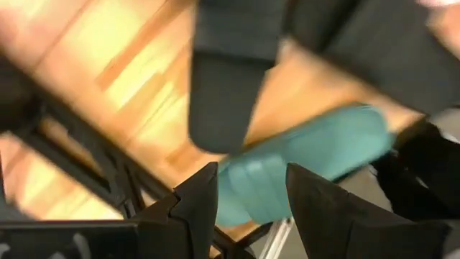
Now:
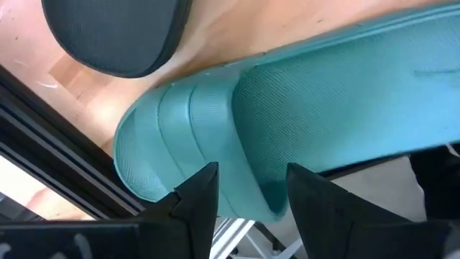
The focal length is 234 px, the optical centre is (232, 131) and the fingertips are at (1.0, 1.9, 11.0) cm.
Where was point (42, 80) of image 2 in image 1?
[159, 164]
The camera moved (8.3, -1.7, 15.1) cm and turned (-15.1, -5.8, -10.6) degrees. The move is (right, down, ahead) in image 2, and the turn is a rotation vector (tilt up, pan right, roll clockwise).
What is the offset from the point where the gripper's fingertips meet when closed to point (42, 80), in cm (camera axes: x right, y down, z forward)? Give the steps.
In image 1: (159, 164)
Lens distortion: small
Corrected for the turn = (159, 164) rotated by (15.1, 5.8, 10.6) degrees = (185, 91)
Parallax in x = 185 - 42 = 143 px
Pixels from centre = 185 - 232 = -47 px
Depth = (focal length * move right - pixels from centre * move ahead) / parallax = (234 * 8.3 - (-47) * 15.1) / 143 = (1942.2 - (-709.7)) / 143 = 2651.9 / 143 = 18.5 cm
Right of the camera ≈ -15.2 cm
Down from the camera ≈ -4.1 cm
From the fingertips = (right, down, depth) - fingertips = (-15.2, -4.1, 18.5) - (1.0, 1.9, 11.0) = (-16.2, -6.0, 7.5) cm
Between the fingers? no
